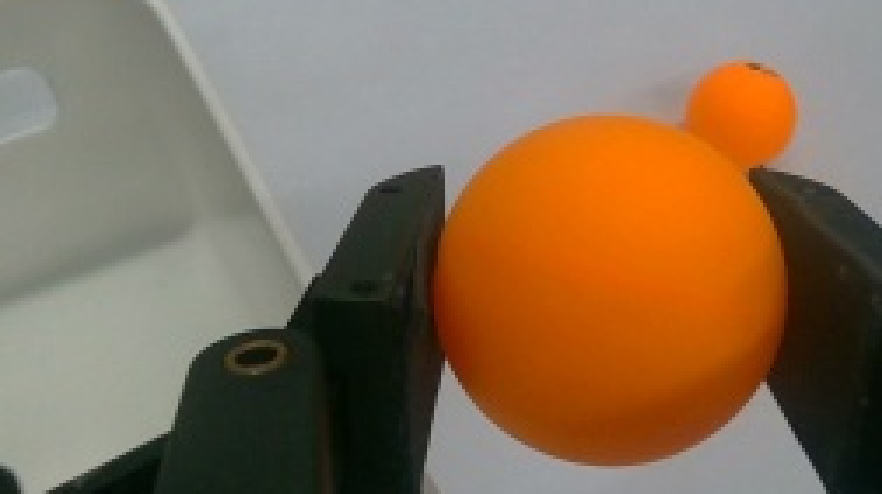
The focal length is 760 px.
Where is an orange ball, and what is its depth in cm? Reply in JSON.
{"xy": [743, 103], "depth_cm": 26.8}
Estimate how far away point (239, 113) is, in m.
0.275
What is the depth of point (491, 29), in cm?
31.3
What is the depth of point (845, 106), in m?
0.326
